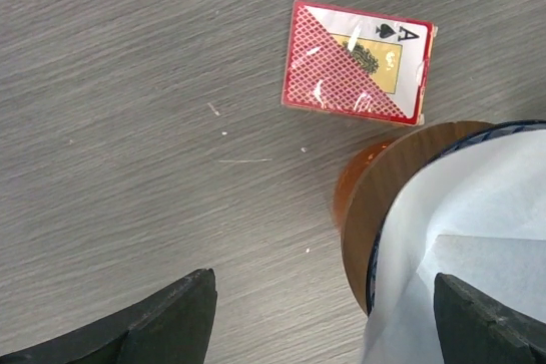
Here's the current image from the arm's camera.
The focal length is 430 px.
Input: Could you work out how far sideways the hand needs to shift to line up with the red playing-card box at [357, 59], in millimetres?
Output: right 20 mm
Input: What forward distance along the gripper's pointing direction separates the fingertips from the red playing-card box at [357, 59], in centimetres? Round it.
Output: 18 cm
